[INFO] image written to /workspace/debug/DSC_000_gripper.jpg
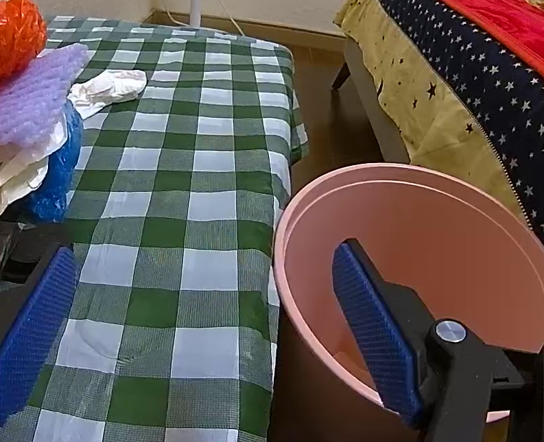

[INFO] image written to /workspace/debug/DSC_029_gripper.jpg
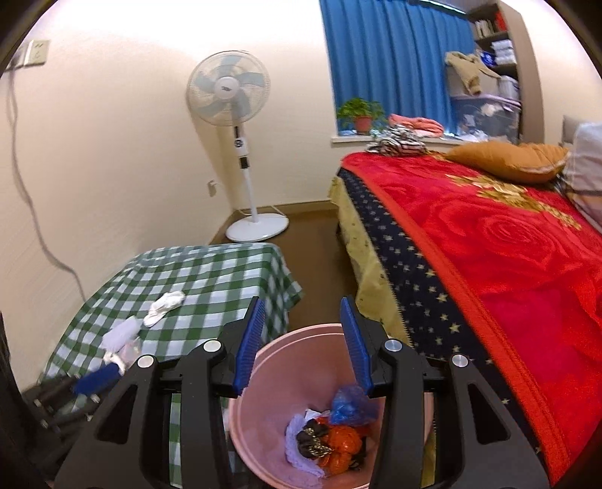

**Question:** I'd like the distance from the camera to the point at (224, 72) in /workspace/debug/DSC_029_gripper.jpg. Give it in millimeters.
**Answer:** The depth is 874 mm.

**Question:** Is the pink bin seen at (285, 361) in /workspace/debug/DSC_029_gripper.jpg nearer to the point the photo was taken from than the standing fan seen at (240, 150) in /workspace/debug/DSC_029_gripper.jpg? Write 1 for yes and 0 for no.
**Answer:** 1

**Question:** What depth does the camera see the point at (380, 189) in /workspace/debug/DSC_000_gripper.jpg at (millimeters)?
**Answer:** 388 mm, roughly.

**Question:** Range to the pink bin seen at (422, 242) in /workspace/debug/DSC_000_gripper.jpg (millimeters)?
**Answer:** 414 mm, roughly.

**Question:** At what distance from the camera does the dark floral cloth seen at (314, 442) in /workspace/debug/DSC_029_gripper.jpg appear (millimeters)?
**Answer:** Maybe 315 mm.

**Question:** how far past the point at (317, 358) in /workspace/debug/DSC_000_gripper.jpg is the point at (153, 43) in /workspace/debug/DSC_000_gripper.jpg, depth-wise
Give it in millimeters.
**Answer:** By about 284 mm.

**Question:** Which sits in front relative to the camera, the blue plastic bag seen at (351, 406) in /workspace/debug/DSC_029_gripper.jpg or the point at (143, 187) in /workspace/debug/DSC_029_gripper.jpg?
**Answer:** That would be the blue plastic bag seen at (351, 406) in /workspace/debug/DSC_029_gripper.jpg.

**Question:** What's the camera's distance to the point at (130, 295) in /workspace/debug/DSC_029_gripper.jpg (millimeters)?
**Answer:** Close to 433 mm.

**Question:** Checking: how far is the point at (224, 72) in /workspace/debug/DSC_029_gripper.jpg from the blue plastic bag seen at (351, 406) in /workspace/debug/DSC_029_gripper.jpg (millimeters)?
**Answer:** About 1378 mm, straight-line.

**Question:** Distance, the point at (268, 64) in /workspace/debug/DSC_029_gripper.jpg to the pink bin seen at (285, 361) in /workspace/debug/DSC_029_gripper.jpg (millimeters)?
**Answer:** Close to 1543 mm.

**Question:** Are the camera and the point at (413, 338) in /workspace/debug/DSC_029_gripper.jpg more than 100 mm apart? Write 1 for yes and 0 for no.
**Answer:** 1

